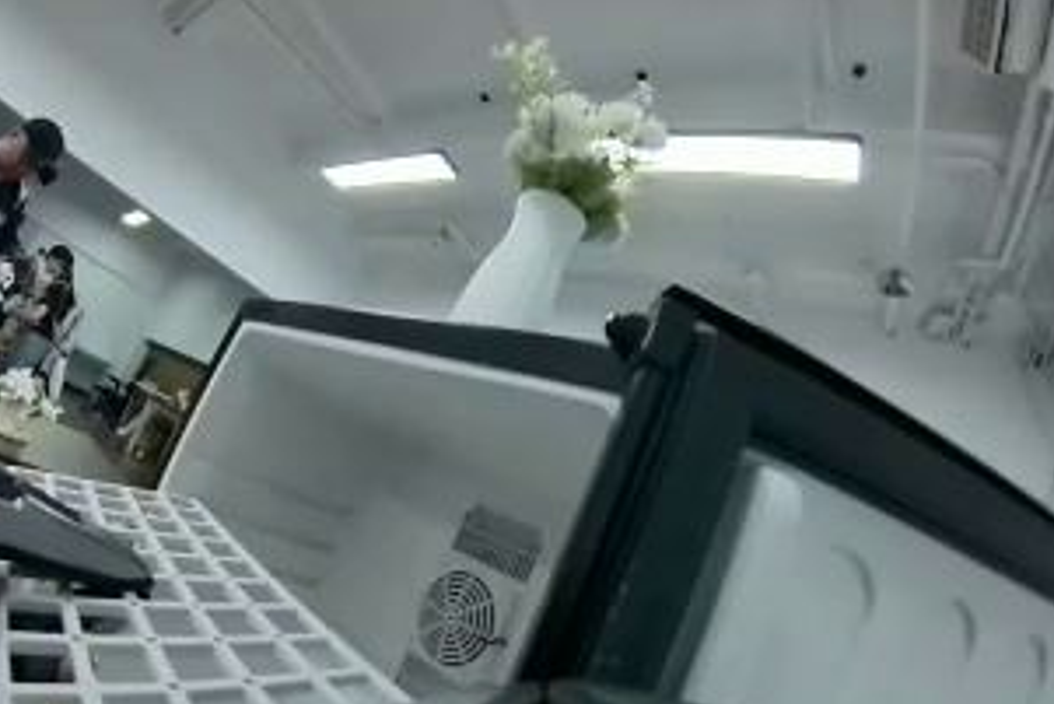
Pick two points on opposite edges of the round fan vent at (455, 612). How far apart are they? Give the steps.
Actual size ≈ 7.8 cm
Edges: (452, 572), (460, 662)
Apparent size = √((460 - 452)² + (662 - 572)²) = 90 px
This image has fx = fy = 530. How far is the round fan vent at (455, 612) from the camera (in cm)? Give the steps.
Depth = focal length × actual size / apparent size = 530 × 7.8 / 90 = 45.9 cm
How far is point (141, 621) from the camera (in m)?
0.191
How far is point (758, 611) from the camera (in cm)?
13.9
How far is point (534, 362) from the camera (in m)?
0.239
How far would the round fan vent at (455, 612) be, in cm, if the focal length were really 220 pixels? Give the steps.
Depth = focal length × actual size / apparent size = 220 × 7.8 / 90 = 19.1 cm
